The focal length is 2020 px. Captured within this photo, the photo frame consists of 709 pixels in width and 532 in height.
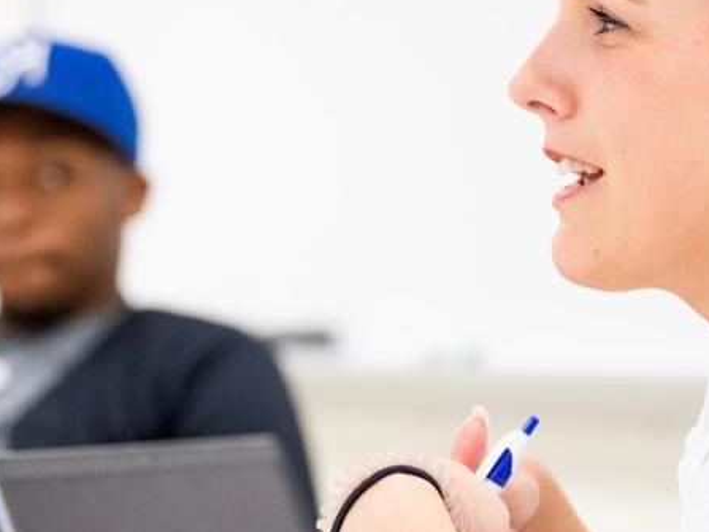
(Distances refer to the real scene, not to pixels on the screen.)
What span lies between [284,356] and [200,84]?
443 millimetres

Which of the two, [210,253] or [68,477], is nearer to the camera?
[68,477]

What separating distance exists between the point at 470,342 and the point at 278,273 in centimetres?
39

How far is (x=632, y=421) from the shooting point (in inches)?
101

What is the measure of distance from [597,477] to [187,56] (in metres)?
0.91

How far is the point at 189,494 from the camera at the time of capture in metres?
1.23

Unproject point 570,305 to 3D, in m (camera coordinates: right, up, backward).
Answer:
(0.27, -0.05, -2.51)

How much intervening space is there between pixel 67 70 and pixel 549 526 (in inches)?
42.8

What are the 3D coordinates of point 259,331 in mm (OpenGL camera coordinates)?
(-138, -94, -2924)

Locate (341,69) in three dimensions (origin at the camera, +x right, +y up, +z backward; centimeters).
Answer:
(-2, 27, -279)

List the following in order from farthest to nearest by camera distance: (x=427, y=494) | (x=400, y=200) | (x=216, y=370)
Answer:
(x=400, y=200)
(x=216, y=370)
(x=427, y=494)

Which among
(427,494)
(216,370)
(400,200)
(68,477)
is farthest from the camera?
(400,200)

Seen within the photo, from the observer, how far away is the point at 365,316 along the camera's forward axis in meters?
2.79

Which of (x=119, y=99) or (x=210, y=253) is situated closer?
(x=119, y=99)

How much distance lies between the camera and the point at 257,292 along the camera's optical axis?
2.95 m

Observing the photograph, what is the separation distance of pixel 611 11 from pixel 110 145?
121 cm

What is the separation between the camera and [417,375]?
2.66m

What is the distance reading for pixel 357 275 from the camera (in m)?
2.79

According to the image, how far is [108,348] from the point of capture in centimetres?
212

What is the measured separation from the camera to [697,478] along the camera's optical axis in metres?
0.89

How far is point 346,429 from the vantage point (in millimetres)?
2933

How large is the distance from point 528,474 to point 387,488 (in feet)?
0.85

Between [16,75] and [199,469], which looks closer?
[199,469]
